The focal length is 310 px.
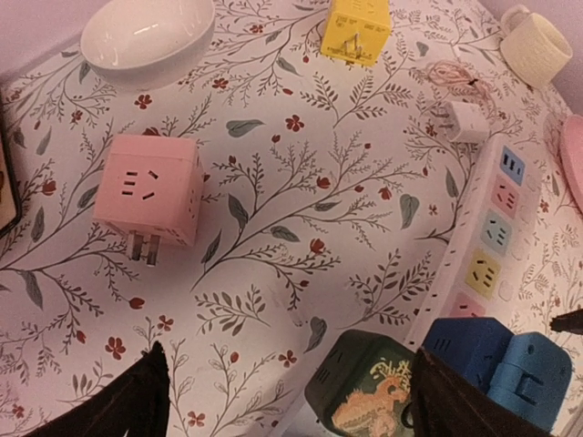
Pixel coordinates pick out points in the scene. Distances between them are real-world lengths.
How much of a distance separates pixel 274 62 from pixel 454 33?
289 mm

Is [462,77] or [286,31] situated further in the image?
[462,77]

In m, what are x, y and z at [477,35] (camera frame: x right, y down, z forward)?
(0.296, -0.280, 0.371)

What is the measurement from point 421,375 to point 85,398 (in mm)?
238

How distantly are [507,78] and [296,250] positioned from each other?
0.407 m

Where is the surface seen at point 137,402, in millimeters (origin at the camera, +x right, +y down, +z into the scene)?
(-43, 54, 70)

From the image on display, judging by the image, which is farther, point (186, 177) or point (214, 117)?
point (214, 117)

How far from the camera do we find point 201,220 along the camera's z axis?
231 mm

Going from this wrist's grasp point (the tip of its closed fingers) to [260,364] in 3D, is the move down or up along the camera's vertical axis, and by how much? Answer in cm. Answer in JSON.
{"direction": "down", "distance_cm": 5.6}

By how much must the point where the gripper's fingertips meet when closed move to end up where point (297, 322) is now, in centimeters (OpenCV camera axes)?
(0.6, 2.7, 12.5)

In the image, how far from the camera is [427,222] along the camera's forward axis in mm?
258

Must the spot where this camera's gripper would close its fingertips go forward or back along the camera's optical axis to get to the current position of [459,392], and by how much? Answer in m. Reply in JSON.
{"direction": "back", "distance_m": 0.031}

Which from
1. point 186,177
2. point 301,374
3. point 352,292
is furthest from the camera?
point 352,292

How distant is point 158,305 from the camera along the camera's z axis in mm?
208

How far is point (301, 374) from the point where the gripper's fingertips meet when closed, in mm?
132

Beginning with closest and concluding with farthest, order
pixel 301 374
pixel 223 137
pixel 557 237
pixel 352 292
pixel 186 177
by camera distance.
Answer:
pixel 186 177
pixel 301 374
pixel 352 292
pixel 223 137
pixel 557 237

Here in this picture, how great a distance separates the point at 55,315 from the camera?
190mm

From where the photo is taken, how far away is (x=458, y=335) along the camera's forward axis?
0.542 feet

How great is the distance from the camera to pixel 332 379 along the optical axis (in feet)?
0.490

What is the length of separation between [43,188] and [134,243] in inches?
4.84

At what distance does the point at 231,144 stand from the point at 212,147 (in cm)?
1.6

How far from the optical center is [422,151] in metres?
0.279

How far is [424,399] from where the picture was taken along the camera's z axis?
0.080 m

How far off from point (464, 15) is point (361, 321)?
0.498 meters

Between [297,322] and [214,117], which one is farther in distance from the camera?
[214,117]

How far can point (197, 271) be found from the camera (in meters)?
0.219

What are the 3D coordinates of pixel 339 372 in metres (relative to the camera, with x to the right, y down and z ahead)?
(0.027, 0.084, 0.148)
